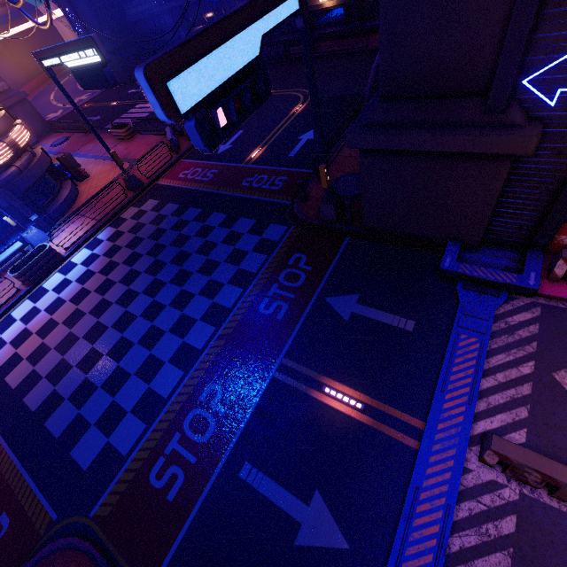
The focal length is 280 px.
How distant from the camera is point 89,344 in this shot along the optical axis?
1141cm

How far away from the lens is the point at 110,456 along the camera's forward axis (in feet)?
27.7

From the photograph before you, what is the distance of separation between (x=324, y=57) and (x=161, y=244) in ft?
76.3

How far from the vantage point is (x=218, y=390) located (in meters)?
8.86

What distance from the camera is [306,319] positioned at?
9.59 meters

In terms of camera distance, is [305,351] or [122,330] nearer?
[305,351]

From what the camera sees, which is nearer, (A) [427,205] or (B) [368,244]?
(A) [427,205]

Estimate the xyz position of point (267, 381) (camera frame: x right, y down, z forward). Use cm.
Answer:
(-47, 298, 863)

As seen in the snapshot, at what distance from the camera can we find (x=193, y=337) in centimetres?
1034

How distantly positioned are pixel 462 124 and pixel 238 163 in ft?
43.1

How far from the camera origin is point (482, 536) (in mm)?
5633

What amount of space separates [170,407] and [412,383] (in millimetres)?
7238

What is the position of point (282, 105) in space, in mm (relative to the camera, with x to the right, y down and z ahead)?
(-99, -13187, 21047)

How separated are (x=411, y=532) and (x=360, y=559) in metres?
1.20

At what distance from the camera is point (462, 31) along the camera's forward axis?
595 centimetres

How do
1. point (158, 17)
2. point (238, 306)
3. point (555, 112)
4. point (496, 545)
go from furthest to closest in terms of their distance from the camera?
point (158, 17) → point (238, 306) → point (555, 112) → point (496, 545)

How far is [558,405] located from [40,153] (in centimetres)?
2695

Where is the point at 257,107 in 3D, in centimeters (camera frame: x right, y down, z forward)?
(-60, -405, 654)

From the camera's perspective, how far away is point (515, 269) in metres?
8.59

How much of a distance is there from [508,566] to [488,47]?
33.7 ft

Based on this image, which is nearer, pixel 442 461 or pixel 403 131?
pixel 442 461

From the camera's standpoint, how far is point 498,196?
25.3ft

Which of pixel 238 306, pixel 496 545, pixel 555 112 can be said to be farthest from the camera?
pixel 238 306
